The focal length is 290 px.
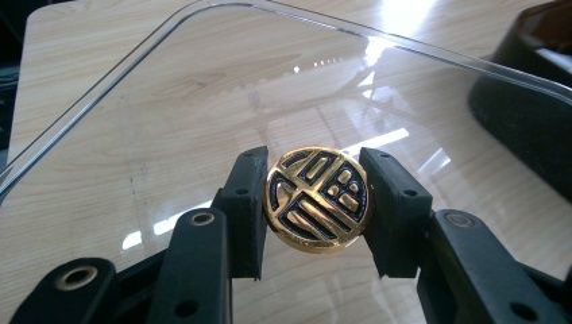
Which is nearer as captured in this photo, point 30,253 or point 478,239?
point 478,239

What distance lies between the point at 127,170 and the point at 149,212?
38 mm

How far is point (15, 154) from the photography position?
204mm

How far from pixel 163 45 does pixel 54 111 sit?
0.363 feet

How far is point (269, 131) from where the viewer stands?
215 millimetres

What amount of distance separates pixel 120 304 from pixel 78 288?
1.2 cm

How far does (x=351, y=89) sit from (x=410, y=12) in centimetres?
15.1

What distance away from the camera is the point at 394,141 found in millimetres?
210

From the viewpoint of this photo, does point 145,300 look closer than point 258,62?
Yes

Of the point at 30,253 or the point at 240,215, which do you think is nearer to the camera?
the point at 240,215

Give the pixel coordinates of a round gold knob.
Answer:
(317,199)

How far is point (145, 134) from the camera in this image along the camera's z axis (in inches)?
8.43

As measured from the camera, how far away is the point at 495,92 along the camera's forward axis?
0.662 feet

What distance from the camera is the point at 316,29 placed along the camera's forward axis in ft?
0.978

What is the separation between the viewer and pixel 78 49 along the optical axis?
27.9 centimetres

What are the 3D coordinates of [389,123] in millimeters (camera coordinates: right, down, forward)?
(77, -29, 220)

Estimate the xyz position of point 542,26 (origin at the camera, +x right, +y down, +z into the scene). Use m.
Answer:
(0.191, -0.101, 0.217)

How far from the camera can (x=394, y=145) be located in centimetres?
20.8
